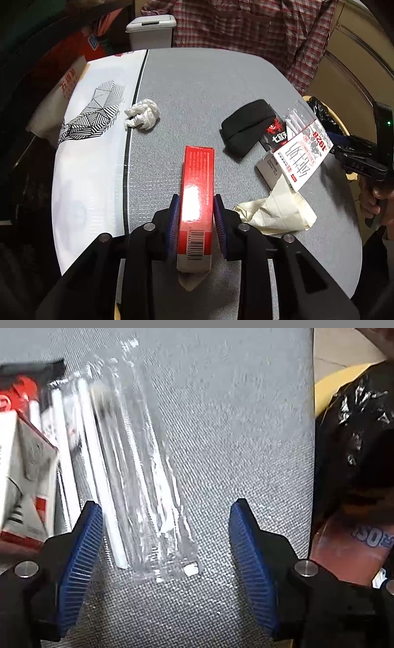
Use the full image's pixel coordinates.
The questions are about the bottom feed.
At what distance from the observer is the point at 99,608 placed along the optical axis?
120mm

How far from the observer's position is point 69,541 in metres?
0.094

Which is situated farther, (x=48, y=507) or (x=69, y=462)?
(x=69, y=462)

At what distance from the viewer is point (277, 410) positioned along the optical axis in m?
0.160

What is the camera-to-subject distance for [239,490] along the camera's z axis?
14.2 centimetres

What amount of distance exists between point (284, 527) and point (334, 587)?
5.8cm

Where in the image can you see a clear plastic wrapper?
(134, 475)

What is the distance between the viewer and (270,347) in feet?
0.589

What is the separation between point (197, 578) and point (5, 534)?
0.243 feet

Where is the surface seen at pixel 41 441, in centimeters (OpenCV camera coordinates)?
(-6.3, -1.8, 11.8)

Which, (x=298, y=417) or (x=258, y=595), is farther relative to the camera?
(x=298, y=417)

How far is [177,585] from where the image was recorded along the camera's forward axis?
0.125m

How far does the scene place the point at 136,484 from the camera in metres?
0.143

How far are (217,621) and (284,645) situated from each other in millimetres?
29

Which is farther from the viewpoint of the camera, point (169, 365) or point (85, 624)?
point (169, 365)

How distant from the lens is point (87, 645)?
0.372 ft

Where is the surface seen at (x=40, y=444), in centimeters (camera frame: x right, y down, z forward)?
(-6.3, -1.6, 11.8)

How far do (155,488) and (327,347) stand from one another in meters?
0.635
